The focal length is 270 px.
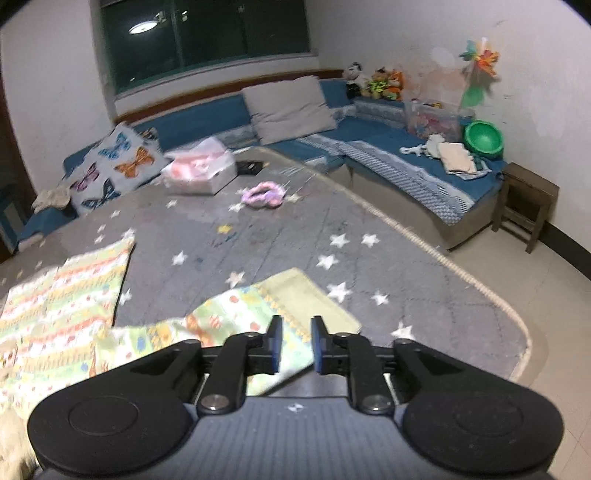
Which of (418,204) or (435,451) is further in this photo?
(418,204)

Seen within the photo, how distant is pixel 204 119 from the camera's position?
161.9cm

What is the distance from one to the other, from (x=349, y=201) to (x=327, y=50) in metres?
2.631

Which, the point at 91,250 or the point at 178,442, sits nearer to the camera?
the point at 178,442

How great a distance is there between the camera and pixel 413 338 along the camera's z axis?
0.209m

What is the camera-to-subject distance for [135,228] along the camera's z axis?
41.1 centimetres

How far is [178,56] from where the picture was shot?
6.086 feet

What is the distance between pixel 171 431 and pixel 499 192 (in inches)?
64.64

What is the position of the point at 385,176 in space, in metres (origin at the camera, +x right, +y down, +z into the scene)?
(0.438, -0.390, 1.256)

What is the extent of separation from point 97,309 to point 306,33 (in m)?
3.151

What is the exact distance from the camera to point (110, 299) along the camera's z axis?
0.269 m

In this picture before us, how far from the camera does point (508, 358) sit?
173 millimetres

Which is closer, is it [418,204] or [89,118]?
[418,204]

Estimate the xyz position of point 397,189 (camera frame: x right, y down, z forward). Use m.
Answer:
(0.488, -0.318, 1.226)

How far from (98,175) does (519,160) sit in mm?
2387

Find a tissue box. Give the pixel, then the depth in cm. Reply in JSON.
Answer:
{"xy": [201, 170], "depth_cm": 43.7}

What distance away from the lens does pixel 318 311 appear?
235mm

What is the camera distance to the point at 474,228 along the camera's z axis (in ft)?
3.978

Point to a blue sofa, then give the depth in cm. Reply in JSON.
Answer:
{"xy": [388, 155], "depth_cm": 131.6}
